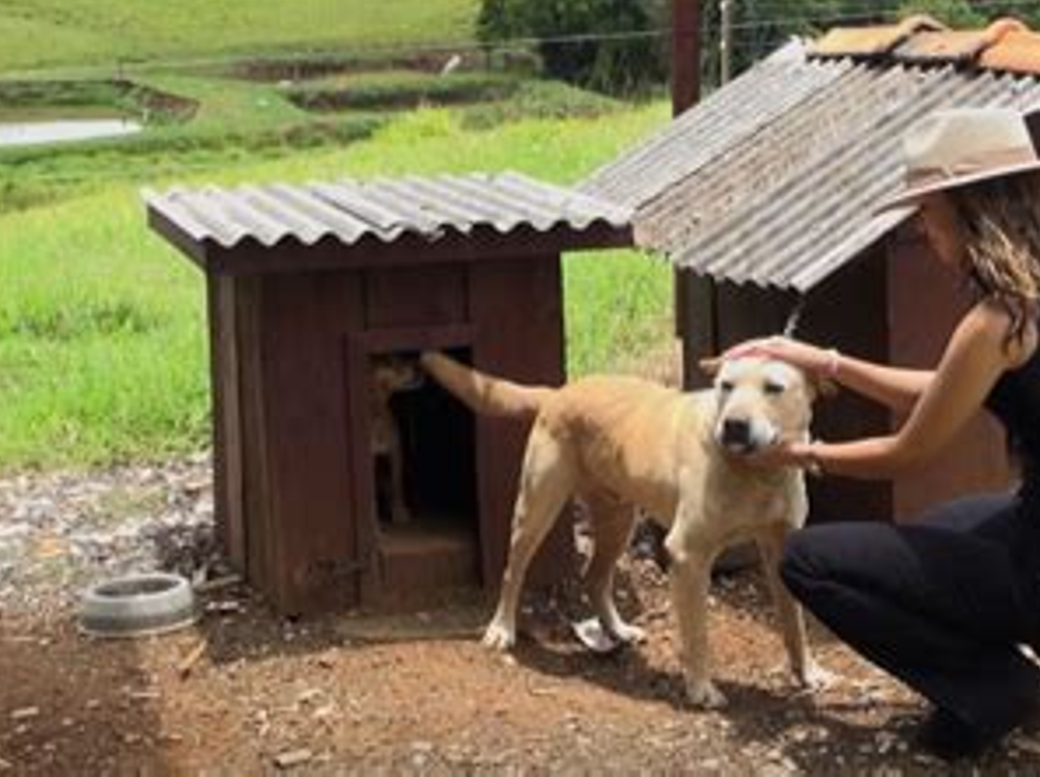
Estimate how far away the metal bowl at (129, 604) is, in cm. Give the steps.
Endpoints: (75, 615), (197, 598)
True size ≈ 35.9 cm
Apparent size = sqrt((197 - 75)^2 + (615 - 598)^2) = 123 px
Focal length ≈ 2170 px
Depth = focal length * true size / apparent size = 2170 * 35.9 / 123 = 633.4 cm
